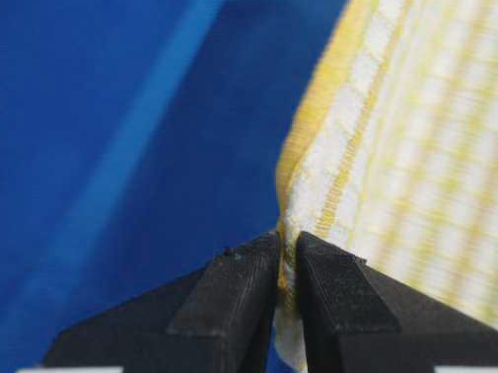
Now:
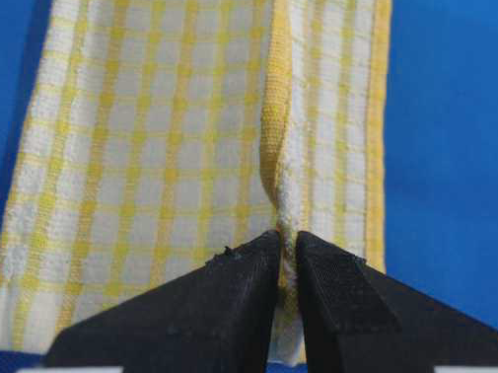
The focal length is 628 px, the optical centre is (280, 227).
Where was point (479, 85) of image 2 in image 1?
out of view
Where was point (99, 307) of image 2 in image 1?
moved
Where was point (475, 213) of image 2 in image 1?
out of view
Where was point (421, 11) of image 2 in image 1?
out of view
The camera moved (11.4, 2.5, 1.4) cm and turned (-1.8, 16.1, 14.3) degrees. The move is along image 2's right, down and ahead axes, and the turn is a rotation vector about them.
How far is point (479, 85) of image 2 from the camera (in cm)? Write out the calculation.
Same point in image 1: out of view, so can't triangulate
Depth ≈ 27.8 cm
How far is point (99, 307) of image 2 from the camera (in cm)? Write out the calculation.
Same point in image 1: it moved, so can't triangulate
Depth ≈ 11.8 cm
